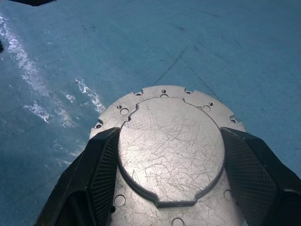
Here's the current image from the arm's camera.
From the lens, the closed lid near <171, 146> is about 9 cm away.
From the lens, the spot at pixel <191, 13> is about 22 cm away.
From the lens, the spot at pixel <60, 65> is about 16 cm away.
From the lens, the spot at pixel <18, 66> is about 16 cm away.
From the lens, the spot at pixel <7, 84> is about 15 cm away.
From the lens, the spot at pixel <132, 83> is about 16 cm away.
